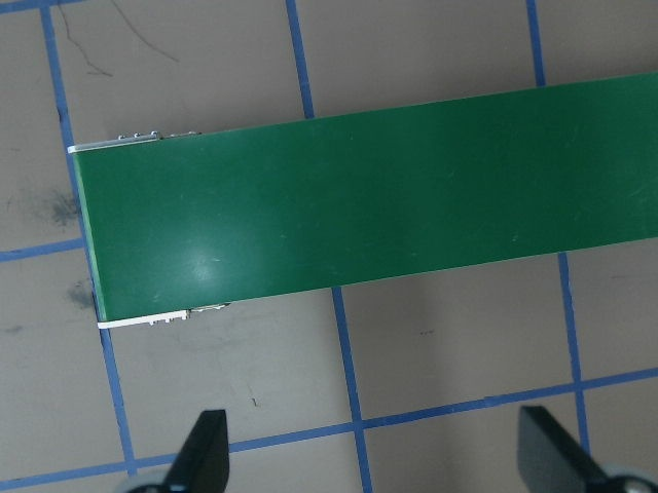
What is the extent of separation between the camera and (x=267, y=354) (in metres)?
0.497

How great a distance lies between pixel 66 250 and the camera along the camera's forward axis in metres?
0.482

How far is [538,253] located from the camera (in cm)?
43.0

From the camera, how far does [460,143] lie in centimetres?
42.3

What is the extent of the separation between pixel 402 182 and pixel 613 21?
0.300 meters

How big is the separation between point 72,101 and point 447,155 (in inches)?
14.65

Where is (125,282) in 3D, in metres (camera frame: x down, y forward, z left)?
(0.034, 0.415, 0.182)

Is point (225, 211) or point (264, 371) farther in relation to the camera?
point (264, 371)

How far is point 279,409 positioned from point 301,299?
119 millimetres

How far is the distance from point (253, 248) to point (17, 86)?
297 millimetres

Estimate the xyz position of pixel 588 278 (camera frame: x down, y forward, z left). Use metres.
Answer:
(0.038, 0.508, -0.271)

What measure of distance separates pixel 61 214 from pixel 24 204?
38 mm

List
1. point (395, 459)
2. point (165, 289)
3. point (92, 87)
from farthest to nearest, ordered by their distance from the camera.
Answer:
point (395, 459) → point (92, 87) → point (165, 289)

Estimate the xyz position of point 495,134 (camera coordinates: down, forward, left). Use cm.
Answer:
(-9.8, 42.5, -14.3)

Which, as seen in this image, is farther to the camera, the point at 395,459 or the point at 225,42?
the point at 395,459

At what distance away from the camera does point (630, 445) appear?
52.0 cm

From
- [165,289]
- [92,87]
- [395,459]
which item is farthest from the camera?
[395,459]

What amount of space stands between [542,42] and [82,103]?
47.3 centimetres

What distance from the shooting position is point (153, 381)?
49.3cm

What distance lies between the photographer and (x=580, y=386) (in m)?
0.514

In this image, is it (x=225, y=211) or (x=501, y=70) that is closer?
(x=225, y=211)

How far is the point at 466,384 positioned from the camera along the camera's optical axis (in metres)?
0.508

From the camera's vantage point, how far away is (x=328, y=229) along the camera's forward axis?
420mm
